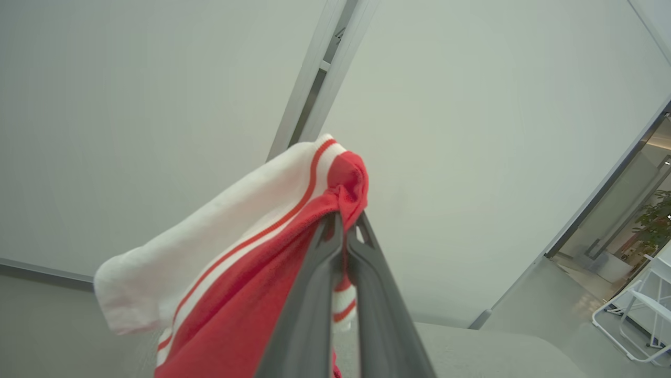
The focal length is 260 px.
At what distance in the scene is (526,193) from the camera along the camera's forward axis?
0.79 m

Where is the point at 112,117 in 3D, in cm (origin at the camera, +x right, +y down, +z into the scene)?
(-43.6, -13.9, 49.0)

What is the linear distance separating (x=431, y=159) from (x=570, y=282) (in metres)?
3.22

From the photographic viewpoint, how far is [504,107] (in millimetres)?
646

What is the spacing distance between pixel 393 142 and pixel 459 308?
74.0 cm

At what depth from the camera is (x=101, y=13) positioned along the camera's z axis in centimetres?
41.9

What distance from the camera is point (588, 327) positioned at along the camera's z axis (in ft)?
6.15

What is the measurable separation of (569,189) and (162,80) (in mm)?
1163

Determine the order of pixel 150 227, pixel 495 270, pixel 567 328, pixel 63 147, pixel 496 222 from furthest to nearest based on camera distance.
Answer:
pixel 567 328
pixel 495 270
pixel 496 222
pixel 150 227
pixel 63 147

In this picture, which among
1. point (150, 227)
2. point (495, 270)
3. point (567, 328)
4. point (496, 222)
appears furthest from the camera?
point (567, 328)

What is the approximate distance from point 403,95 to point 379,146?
12.6 cm

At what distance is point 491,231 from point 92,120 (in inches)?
42.26

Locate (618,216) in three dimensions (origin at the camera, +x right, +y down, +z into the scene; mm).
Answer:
(3011, 301, 2600)

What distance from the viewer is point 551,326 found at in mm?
1649

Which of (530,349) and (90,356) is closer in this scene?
(90,356)

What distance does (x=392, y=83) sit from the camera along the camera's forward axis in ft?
1.87

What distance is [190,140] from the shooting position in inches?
21.22

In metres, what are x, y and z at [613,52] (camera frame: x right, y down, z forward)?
(0.735, -0.359, 0.635)

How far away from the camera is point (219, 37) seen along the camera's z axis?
18.58 inches

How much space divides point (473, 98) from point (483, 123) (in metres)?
0.07

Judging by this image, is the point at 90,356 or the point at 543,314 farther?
the point at 543,314

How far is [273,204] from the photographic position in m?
0.13
